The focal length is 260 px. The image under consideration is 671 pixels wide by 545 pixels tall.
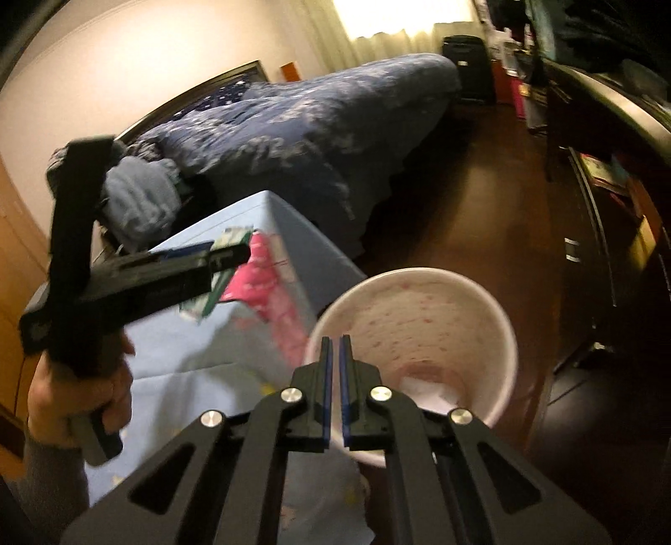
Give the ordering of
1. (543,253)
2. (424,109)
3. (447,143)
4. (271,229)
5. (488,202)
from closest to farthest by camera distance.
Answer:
(271,229), (543,253), (488,202), (424,109), (447,143)

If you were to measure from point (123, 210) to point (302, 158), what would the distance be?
0.653 m

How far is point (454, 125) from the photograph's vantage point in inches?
60.63

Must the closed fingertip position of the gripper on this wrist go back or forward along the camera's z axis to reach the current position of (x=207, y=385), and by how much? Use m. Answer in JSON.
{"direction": "forward", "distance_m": 0.056}

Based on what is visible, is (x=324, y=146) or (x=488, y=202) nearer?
(x=324, y=146)

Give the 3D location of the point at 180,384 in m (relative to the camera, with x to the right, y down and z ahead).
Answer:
(-0.145, 0.098, 0.194)

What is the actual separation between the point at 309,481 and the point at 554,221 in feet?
3.675

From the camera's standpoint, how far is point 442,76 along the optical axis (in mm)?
1030

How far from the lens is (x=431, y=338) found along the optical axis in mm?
388

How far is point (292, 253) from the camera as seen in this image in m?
0.492

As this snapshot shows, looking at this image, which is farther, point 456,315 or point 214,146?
point 214,146

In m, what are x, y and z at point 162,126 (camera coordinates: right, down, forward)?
(-0.745, -0.654, 0.775)

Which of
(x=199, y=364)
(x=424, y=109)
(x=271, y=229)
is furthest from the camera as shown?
(x=424, y=109)

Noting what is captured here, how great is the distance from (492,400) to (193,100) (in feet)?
9.459

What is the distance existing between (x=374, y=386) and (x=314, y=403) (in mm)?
22

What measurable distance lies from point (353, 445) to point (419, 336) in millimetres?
355

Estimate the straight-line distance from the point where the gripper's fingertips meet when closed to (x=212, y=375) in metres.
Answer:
0.131

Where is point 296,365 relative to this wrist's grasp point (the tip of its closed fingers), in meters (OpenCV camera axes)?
(-0.050, 0.070, 0.173)

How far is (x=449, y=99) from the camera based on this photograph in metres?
1.374

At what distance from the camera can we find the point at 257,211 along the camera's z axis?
36.4 cm

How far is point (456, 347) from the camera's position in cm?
36.0

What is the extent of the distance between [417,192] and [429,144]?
597 mm

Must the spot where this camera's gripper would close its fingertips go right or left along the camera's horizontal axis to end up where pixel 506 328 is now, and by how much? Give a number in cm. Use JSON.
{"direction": "right", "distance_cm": 16.3}

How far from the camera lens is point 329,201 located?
0.627 m

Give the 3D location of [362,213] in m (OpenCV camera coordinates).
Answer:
(0.084, -0.209, 0.806)

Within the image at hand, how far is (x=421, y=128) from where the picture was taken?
1.064 m

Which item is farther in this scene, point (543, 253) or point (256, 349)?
point (543, 253)
